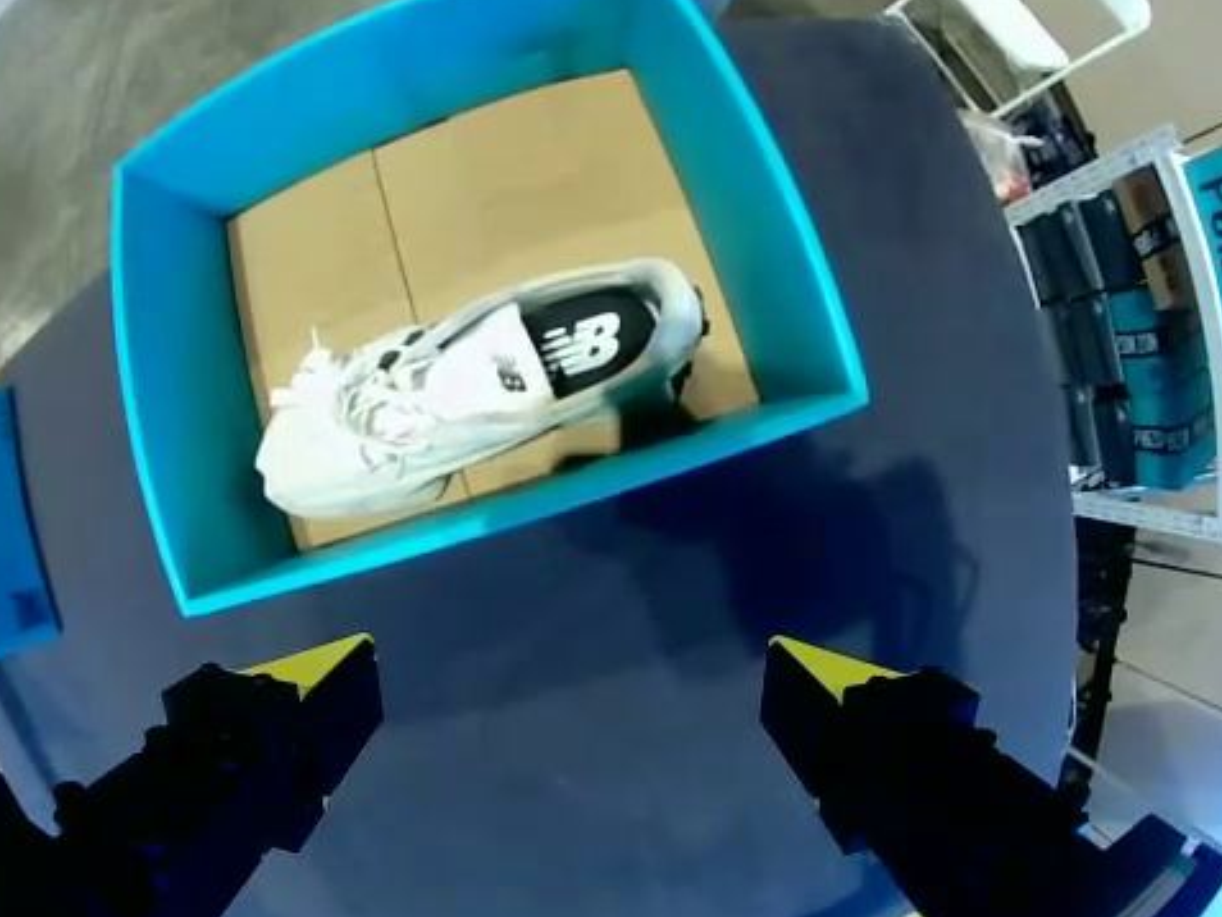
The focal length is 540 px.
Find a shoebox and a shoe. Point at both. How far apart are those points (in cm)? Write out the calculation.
Shoebox: at (375, 96), depth ≈ 29.6 cm
Shoe: at (370, 429), depth ≈ 27.6 cm
Gap in the image plane ≈ 23.5 cm
Depth gap = 29.6 - 27.6 = 2.0 cm
Total distance = sqrt(gap in the image plane^2 + depth gap^2) = sqrt(23.5^2 + 2.0^2) = 23.6 cm
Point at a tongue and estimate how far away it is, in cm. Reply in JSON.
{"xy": [490, 370], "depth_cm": 26.2}
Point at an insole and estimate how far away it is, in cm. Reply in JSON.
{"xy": [593, 334], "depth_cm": 31.3}
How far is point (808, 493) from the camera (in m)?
0.361
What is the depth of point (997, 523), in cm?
35.8
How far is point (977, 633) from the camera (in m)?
0.361
